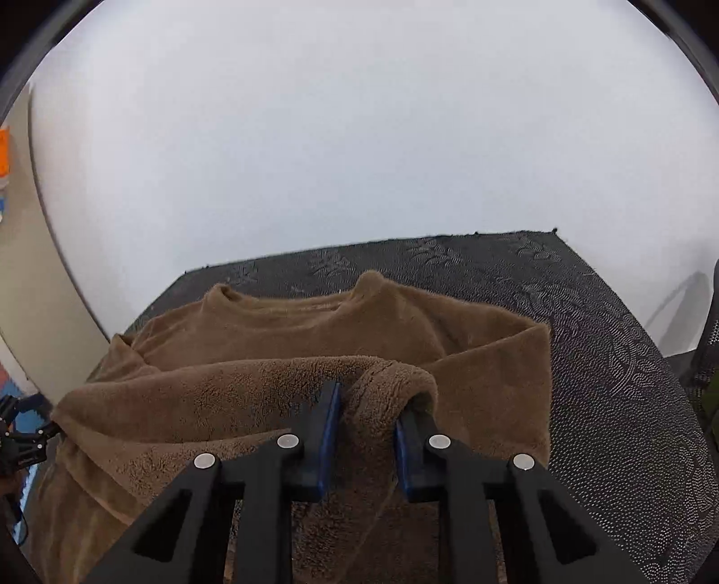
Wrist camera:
1. Is the camera more than 0.48 m away from the brown fleece sweater @ x=315, y=323?
No
2. Range to the spot at x=524, y=168 (meters)? Tell me briefly.
I'd say 0.31 m.
3. Quick check: how far is the brown fleece sweater @ x=315, y=323 from the white wall @ x=360, y=135 (meters)? Tell me briefly.
roughly 0.27 m
4. What distance is the white wall @ x=360, y=135 from the camera at (meters)? Tell me briefly.
Approximately 0.33 m.
5. In this image, is the spot at x=526, y=175 over 0.5 m away from the camera?
No
6. Is the spot at x=354, y=210 at a shallower depth than the spot at x=208, y=419?
No
7. Which is more close to camera, the spot at x=412, y=415 or the spot at x=250, y=333? Tell me briefly.
The spot at x=412, y=415 is in front.
8. How far would I have to move to get from the spot at x=524, y=168 to the spot at x=412, y=415 in a straight line (meters)? Tell me briefly.
Around 0.39 m.
